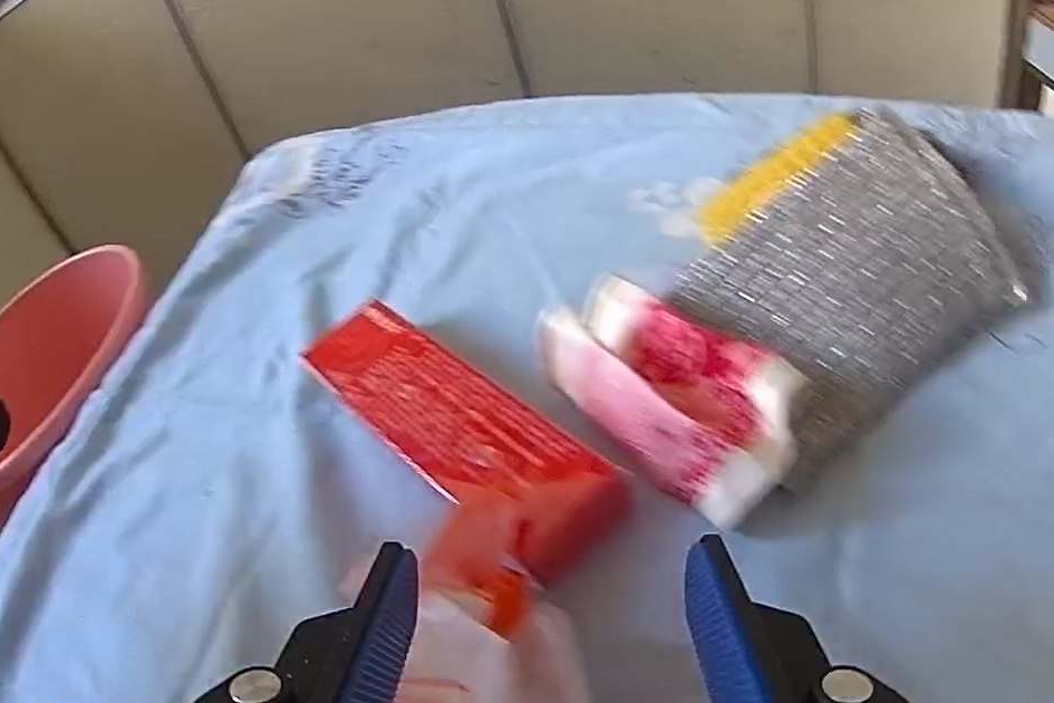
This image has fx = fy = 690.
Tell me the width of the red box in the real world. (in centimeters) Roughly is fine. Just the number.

4

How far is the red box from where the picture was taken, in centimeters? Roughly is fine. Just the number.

22

